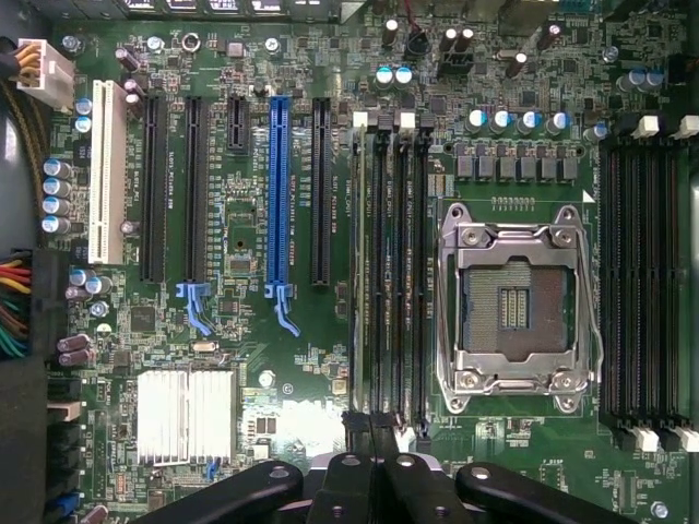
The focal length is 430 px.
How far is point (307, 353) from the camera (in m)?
0.214
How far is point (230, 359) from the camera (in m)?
0.213
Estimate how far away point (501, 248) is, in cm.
20.9
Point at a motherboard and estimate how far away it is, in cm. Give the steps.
Position in the image: (409, 212)
Edges: (71, 261), (688, 261)
Span in pixels = 688 - 71 = 617 px
True span ≈ 31.0 cm
Depth = focal length × true span / span in pixels = 430 × 31.0 / 617 = 21.6 cm
